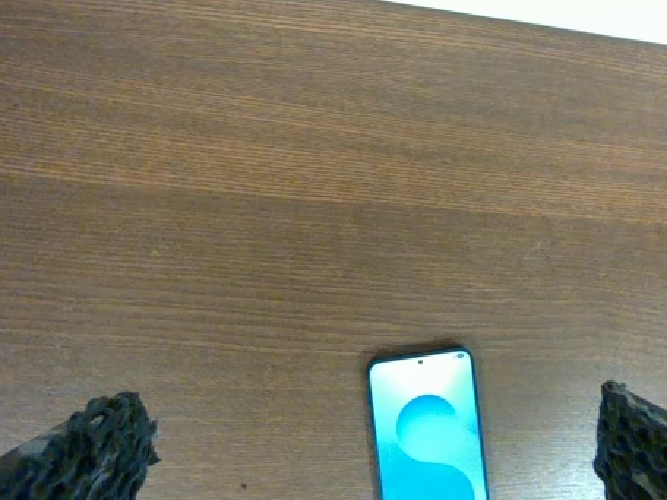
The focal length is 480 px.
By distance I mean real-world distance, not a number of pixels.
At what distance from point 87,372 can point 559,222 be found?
1.123 feet

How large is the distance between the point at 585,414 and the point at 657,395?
0.063 metres

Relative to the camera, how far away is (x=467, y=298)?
0.337m

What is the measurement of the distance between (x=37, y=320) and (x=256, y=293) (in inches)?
5.31

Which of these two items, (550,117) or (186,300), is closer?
(186,300)

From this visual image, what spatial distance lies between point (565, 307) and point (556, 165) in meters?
0.108

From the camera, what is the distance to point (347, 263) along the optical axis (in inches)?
13.04

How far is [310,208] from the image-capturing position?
13.04 inches

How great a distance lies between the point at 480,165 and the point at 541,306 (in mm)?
114

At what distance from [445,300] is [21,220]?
0.282m

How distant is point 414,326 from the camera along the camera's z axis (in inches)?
13.10

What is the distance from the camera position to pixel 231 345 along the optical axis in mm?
322

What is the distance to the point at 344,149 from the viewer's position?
1.099ft

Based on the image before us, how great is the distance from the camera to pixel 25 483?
6.7 cm

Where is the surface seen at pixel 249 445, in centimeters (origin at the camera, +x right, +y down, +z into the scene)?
(-5.5, 12.9, 31.9)

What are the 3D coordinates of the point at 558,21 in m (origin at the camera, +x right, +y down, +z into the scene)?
(0.172, -0.176, 0.347)

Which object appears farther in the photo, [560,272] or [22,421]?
[560,272]

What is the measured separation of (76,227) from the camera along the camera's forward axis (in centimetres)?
31.8

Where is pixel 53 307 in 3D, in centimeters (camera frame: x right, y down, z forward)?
(-17.5, 3.6, 31.4)

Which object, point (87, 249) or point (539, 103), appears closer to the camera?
point (87, 249)

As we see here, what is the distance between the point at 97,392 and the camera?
0.313 m
